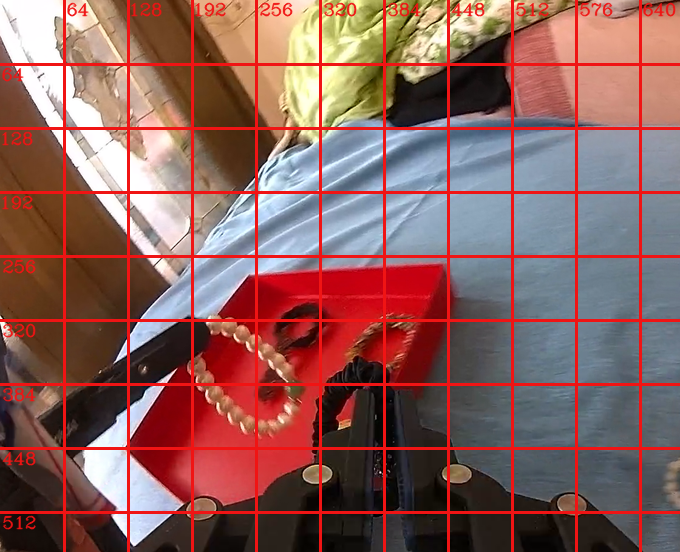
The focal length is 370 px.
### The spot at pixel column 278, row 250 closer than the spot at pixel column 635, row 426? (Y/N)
N.

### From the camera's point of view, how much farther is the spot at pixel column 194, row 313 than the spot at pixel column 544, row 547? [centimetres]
43.4 centimeters.

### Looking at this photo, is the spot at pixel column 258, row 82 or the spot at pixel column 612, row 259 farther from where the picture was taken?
The spot at pixel column 258, row 82.

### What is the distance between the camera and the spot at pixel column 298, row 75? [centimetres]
74.9 centimeters.

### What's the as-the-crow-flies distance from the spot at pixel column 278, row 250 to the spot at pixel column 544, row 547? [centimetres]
46.9 centimeters.

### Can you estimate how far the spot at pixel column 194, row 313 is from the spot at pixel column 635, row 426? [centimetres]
50.2 centimeters.

